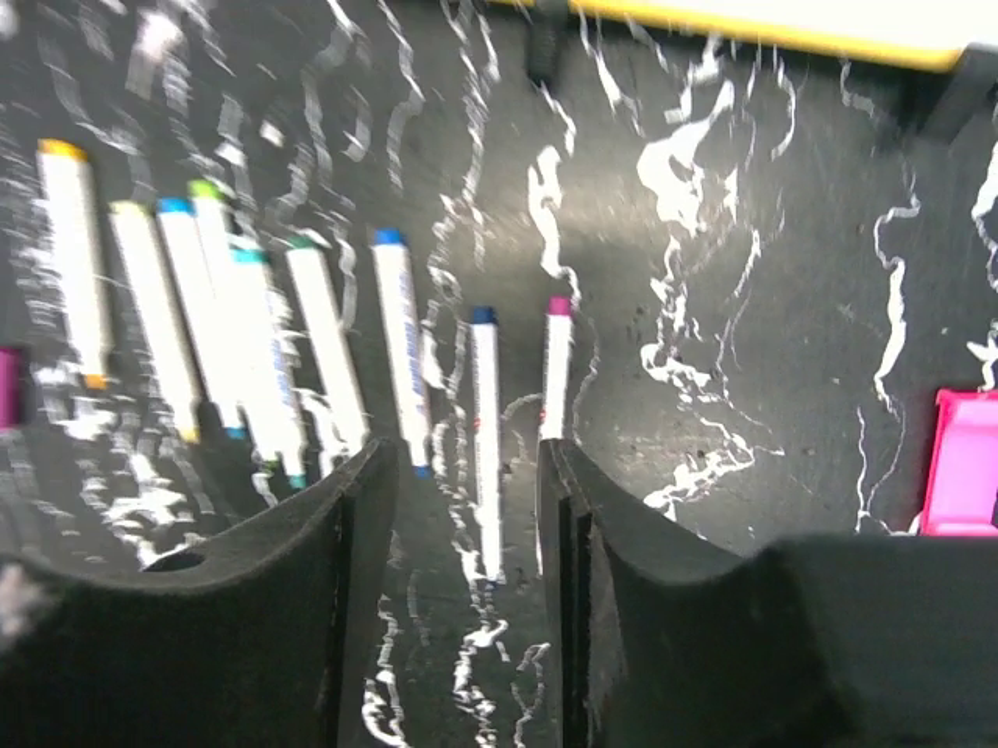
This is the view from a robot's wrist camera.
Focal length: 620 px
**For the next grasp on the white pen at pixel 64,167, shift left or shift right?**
Looks like left.

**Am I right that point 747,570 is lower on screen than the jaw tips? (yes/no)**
Yes.

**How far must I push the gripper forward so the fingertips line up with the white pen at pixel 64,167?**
That'd be 0.167 m.

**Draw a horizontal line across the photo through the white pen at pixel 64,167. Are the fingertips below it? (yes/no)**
Yes.

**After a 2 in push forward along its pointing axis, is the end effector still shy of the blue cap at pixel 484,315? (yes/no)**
Yes.

